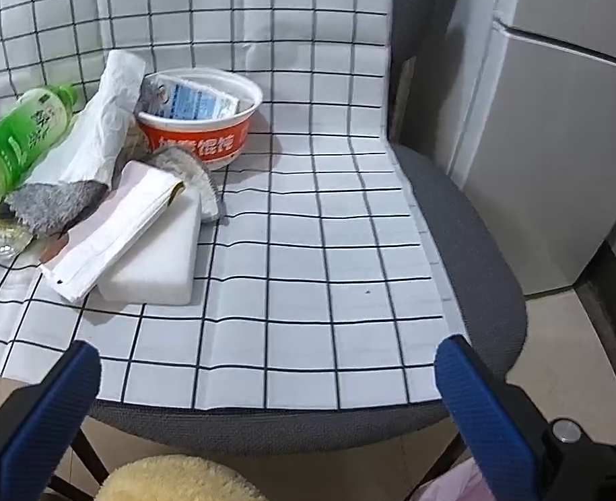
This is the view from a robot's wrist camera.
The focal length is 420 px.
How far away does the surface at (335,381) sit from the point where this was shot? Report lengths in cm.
26.6 cm.
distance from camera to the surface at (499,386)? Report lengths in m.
0.086 m.
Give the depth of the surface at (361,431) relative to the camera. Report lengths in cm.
25.5 cm.
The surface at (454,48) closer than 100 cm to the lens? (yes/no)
Yes.
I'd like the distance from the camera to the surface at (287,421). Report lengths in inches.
9.8 in.
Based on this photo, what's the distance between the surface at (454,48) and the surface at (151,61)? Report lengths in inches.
17.6 in.
